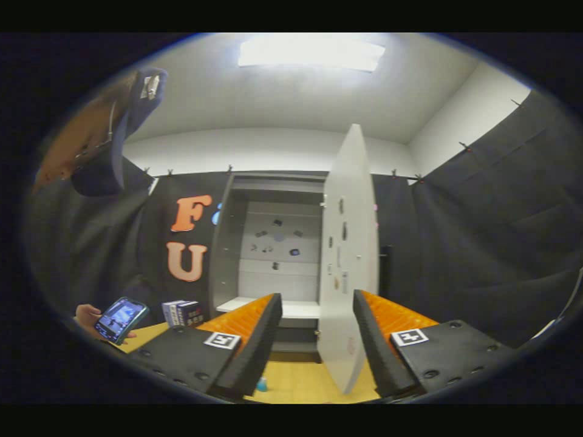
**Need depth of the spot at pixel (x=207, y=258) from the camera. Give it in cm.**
About 111.5 cm from the camera.

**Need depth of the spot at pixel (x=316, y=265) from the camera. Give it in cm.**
About 90.1 cm from the camera.

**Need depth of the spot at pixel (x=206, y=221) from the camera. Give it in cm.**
About 123.8 cm from the camera.

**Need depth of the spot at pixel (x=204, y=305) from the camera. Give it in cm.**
About 98.7 cm from the camera.

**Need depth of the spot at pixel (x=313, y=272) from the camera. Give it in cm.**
About 89.1 cm from the camera.

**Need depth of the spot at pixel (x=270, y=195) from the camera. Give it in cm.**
About 83.3 cm from the camera.

